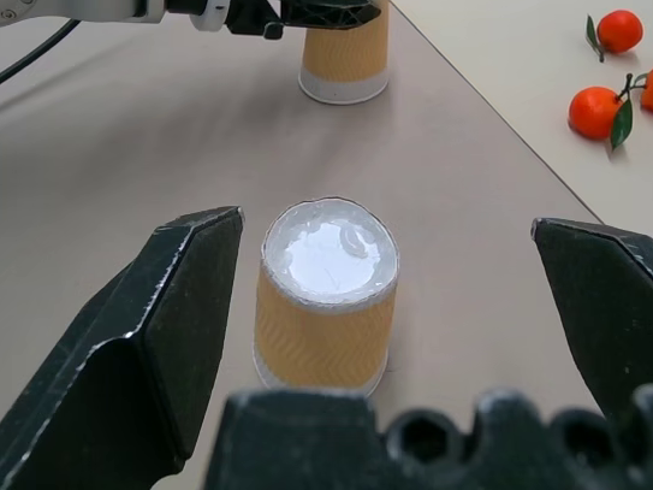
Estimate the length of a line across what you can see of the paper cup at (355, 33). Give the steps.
Actual size ≈ 6.1 cm
Edges: (306, 33), (387, 34)
Size in the image = √((387 − 306)² + (34 − 33)²) = 81 px
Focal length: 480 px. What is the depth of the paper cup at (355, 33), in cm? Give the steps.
Depth = focal length × actual size ÷ size in the image = 480 × 6.1 ÷ 81 = 36.1 cm
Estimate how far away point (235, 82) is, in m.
0.379
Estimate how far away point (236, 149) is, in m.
0.330
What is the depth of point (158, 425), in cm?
6.4
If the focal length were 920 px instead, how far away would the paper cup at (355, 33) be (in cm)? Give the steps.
Depth = focal length × actual size ÷ size in the image = 920 × 6.1 ÷ 81 = 69.3 cm
